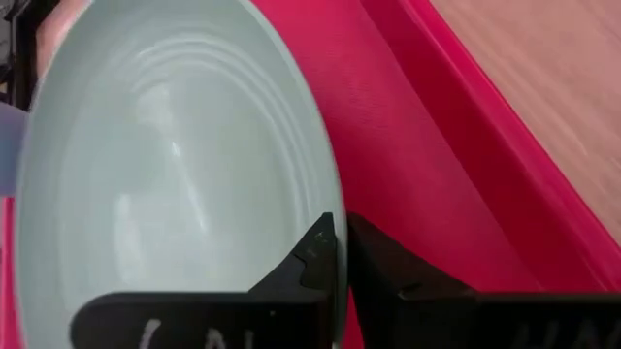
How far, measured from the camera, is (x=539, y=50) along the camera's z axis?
0.123 meters

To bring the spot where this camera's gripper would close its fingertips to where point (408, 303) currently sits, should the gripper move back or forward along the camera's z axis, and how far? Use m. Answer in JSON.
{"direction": "back", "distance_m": 0.055}

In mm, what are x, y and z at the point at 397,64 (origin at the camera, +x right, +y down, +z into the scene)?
(40, -53, 148)

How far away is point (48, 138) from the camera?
188 millimetres

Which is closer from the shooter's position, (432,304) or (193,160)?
(432,304)

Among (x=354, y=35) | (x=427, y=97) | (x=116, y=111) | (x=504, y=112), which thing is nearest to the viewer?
(x=504, y=112)

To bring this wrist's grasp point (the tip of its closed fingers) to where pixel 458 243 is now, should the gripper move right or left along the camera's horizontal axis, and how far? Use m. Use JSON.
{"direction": "right", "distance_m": 0.046}

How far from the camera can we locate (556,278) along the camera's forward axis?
0.102m

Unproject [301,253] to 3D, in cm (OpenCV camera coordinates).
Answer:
(-0.3, 1.8, 7.4)

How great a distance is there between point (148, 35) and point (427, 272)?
0.570 ft

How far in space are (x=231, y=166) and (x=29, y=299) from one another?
0.138 metres

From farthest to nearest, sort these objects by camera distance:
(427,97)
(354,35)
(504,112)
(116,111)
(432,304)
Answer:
(116,111) → (354,35) → (427,97) → (504,112) → (432,304)

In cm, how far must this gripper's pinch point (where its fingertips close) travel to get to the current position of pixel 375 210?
3.5

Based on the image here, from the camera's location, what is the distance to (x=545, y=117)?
0.117m

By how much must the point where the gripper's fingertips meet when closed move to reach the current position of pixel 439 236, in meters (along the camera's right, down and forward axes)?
(0.040, 0.004, 0.016)

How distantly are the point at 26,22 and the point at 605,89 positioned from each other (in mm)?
520

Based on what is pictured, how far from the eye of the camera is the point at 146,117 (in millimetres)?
177

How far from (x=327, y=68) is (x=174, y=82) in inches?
3.18

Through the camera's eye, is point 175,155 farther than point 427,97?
Yes

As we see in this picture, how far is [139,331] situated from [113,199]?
18.0 centimetres

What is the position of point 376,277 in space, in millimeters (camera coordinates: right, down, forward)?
(14, 23, 71)

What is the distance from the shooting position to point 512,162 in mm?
104

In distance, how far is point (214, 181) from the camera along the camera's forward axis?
0.157 m

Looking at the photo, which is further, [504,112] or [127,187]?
[127,187]

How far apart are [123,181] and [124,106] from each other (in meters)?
0.044

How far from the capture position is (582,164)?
0.109 m

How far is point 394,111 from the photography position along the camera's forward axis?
14.4cm
